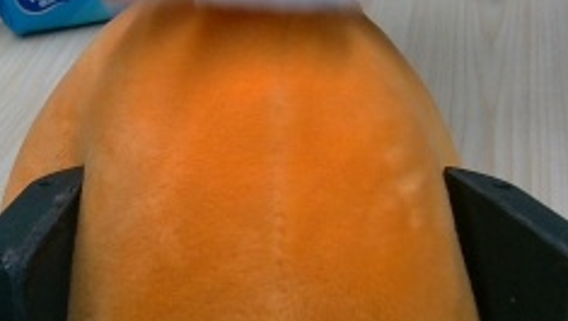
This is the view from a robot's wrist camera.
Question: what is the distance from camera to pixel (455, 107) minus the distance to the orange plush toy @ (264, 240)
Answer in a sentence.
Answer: The extra depth of pixel (455, 107) over the orange plush toy @ (264, 240) is 17.1 centimetres.

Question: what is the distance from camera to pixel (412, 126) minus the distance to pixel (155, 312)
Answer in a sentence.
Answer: The extra depth of pixel (412, 126) over pixel (155, 312) is 2.1 centimetres.

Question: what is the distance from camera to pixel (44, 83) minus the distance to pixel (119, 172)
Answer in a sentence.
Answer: The extra depth of pixel (44, 83) over pixel (119, 172) is 20.0 centimetres.

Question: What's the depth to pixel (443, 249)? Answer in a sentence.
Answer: Seen from the camera, pixel (443, 249) lies at a depth of 7.9 centimetres.

